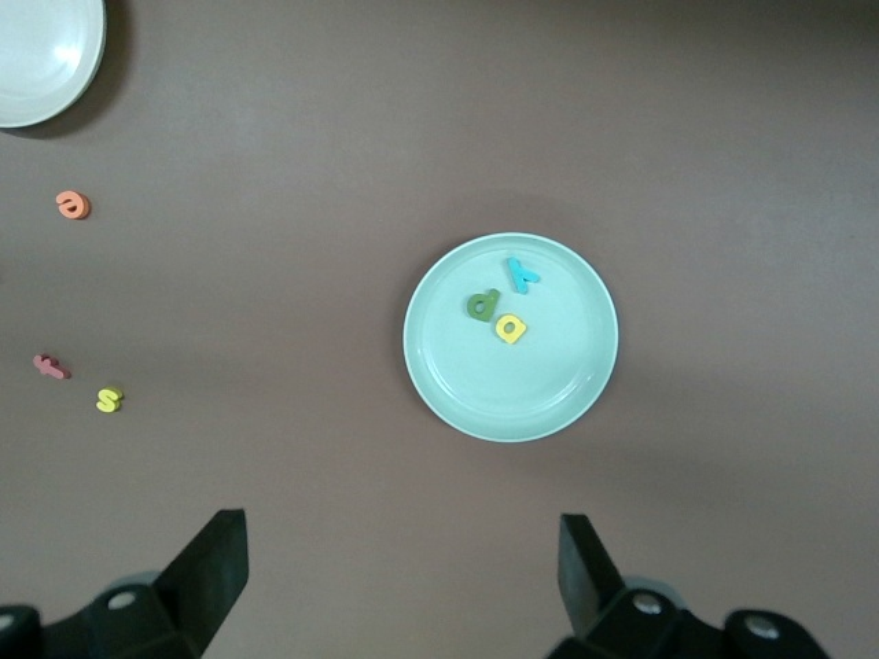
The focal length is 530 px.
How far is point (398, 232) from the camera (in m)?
0.50
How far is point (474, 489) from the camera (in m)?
0.55
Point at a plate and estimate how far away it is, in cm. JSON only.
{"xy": [499, 387], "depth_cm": 52.6}
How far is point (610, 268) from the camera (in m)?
0.50
